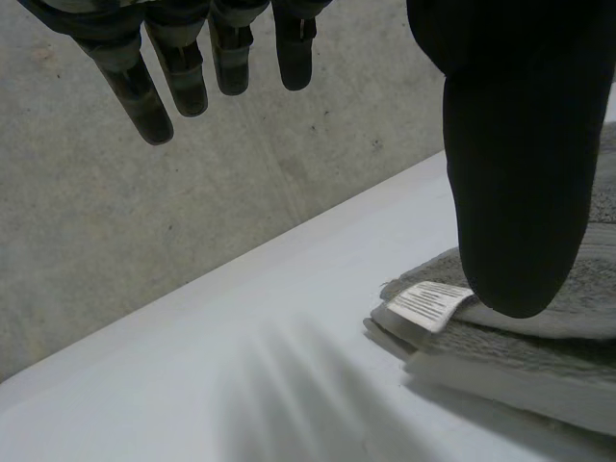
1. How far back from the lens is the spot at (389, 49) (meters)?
about 0.734 m
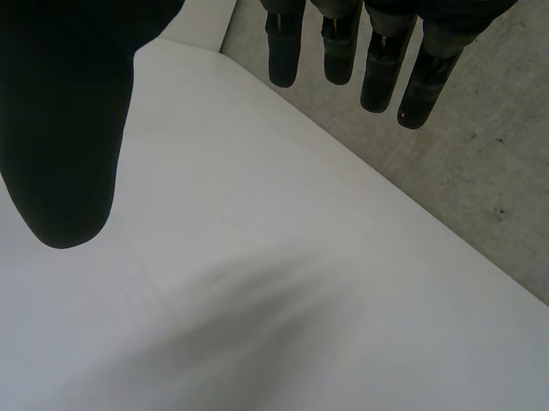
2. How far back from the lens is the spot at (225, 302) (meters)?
about 0.270 m
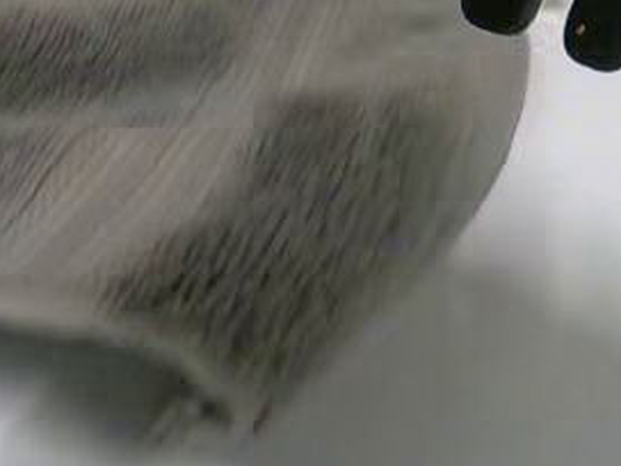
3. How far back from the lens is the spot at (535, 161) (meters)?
about 0.411 m
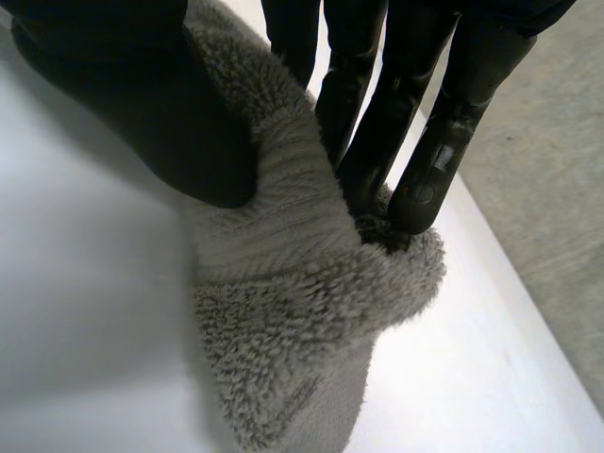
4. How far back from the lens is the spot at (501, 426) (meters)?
about 0.270 m
